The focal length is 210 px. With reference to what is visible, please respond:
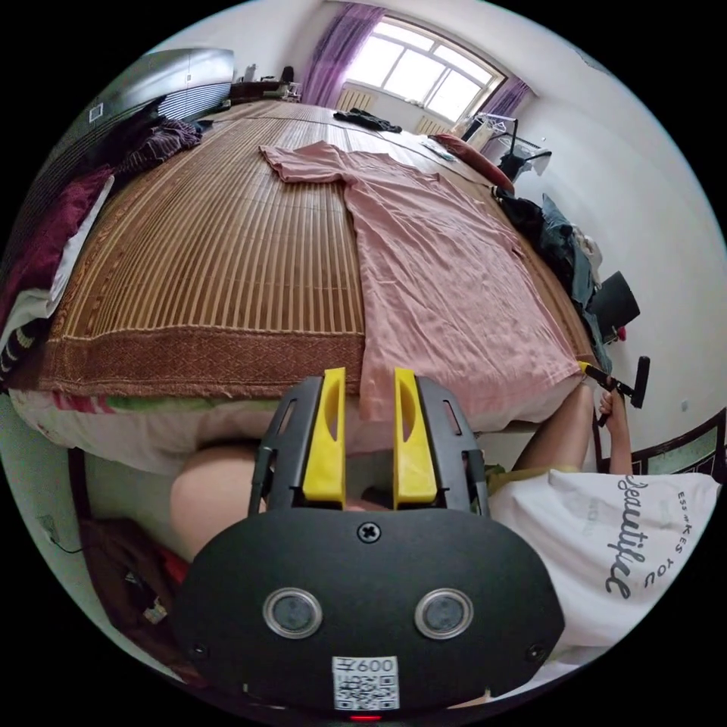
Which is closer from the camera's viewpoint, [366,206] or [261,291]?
[261,291]

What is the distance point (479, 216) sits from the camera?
31.05 inches

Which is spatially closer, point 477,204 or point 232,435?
point 232,435

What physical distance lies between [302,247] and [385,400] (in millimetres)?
327

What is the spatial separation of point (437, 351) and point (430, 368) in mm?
43

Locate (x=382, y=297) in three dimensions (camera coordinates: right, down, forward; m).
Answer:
(0.027, -0.133, 0.372)

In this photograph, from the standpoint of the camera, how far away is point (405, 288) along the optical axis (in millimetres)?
401

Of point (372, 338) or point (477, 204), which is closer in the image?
point (372, 338)

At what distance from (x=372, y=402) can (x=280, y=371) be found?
0.440ft

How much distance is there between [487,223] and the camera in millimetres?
777

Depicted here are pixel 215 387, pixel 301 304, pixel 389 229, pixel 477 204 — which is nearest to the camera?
pixel 215 387

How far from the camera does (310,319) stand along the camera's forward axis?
31.7 centimetres

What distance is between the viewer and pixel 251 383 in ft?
0.83

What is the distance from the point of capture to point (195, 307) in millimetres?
243

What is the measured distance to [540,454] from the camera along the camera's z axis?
68.9 centimetres

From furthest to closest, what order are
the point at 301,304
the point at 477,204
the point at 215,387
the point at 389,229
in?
1. the point at 477,204
2. the point at 389,229
3. the point at 301,304
4. the point at 215,387

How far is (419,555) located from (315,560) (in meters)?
0.03

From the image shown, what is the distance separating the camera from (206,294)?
25.7cm

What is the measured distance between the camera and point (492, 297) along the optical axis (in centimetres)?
53.9

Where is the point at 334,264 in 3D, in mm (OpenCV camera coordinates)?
(-63, -202, 371)

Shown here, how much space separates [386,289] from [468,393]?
256 mm

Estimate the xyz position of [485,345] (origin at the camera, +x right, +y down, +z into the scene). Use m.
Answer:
(0.271, -0.060, 0.448)

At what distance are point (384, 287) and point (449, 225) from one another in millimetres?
478
